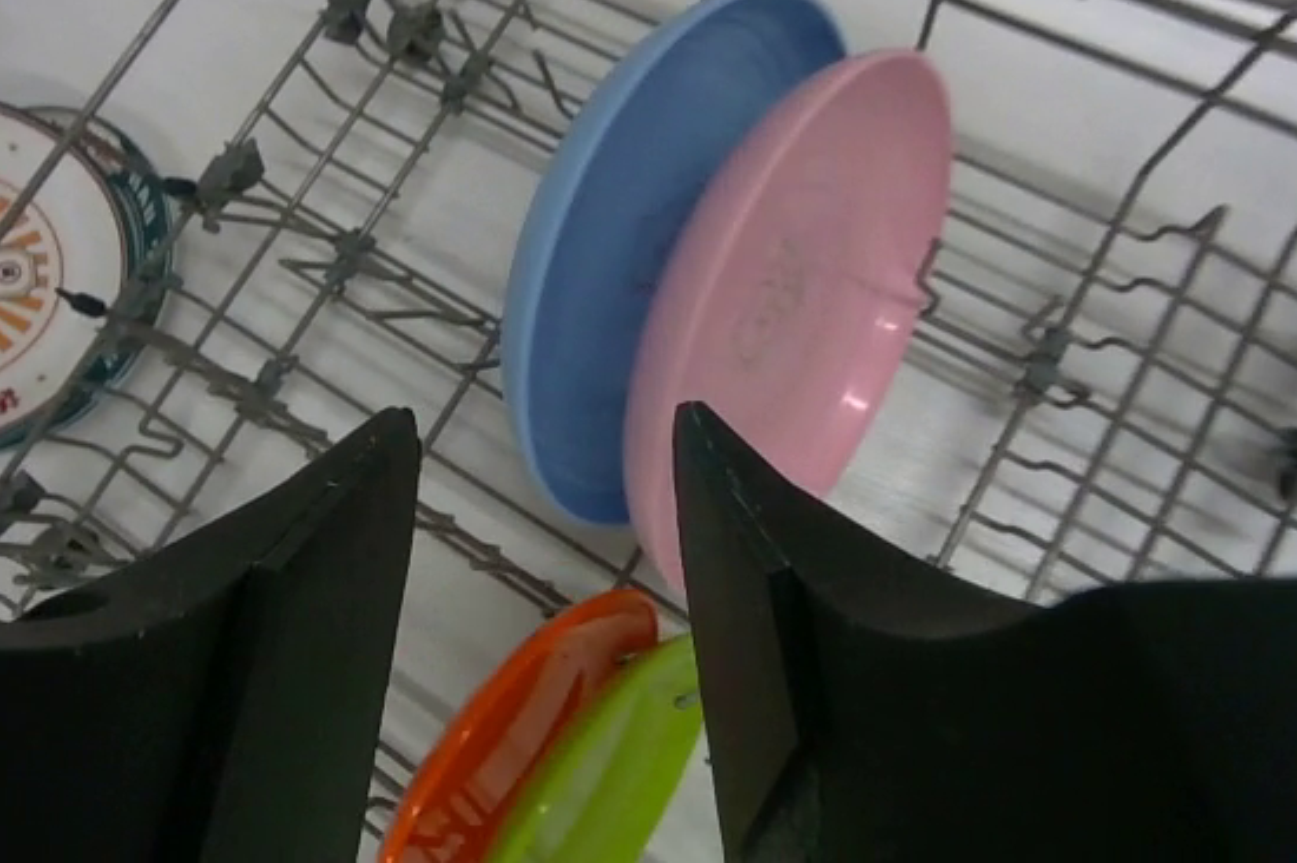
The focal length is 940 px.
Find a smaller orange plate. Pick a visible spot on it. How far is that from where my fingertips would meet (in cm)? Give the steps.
Where the fingertips would meet: pixel (544, 424), depth ≈ 14.9 cm
Smaller orange plate: pixel (456, 805), depth ≈ 26.6 cm
Forward = object depth − fingertip depth = 26.6 − 14.9 = 11.7 cm
Right of the fingertips ≈ -3.0 cm
Down from the fingertips ≈ 12.5 cm
Total distance = √(forward² + right² + down²) = √(11.7² + (-3.0)² + 12.5²) = 17.4 cm
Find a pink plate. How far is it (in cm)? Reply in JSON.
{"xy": [795, 302], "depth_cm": 36.1}
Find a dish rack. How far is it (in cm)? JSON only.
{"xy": [1121, 331], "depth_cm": 41.2}
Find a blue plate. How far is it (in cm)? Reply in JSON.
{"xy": [659, 126], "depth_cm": 29.0}
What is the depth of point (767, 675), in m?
0.078
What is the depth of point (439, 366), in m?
0.470
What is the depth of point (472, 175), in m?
0.493
